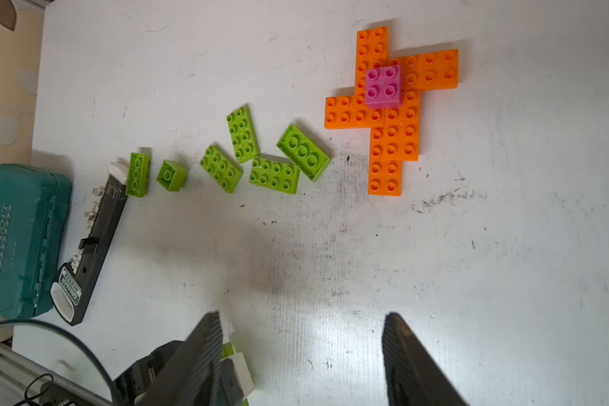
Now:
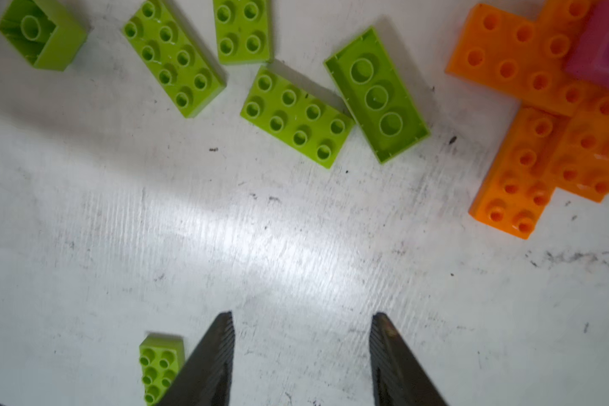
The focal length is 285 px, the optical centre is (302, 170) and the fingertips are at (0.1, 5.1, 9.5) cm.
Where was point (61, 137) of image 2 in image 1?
[179, 223]
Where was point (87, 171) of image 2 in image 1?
[190, 239]
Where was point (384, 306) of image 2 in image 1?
[346, 270]
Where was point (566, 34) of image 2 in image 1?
[360, 94]
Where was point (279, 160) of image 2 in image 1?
[272, 199]
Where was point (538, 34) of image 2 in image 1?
[351, 99]
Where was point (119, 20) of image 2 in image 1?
[198, 161]
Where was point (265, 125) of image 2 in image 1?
[258, 182]
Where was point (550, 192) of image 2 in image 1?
[397, 164]
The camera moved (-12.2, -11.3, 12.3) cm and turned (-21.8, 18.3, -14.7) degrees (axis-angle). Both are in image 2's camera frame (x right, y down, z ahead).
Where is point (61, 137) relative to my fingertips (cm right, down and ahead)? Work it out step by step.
Match in image 1: (179, 223)
Lens distortion: small, but non-square pixels can throw off triangulation
Estimated depth ≈ 20.4 cm
Right of the camera ≈ -17.4 cm
Down from the camera ≈ -2.2 cm
Offset = (right, down, depth) − fingertips = (-17.4, -2.2, 20.4) − (0.1, 5.1, 9.5) = (-17.5, -7.3, 10.9) cm
If I closed now, would that point be between the fingertips? no
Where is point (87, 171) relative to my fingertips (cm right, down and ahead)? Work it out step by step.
Match in image 1: (190, 239)
Lens distortion: small, but non-square pixels can throw off triangulation
Estimated depth ≈ 20.6 cm
Right of the camera = (x − centre x) × depth / focal length = (87 − 302) × 20.6 / 285 = -15.5 cm
Down from the camera = (y − centre y) × depth / focal length = (171 − 170) × 20.6 / 285 = 0.1 cm
Offset = (right, down, depth) − fingertips = (-15.5, 0.1, 20.6) − (0.1, 5.1, 9.5) = (-15.6, -5.0, 11.1) cm
If I closed now, would that point be between the fingertips? no
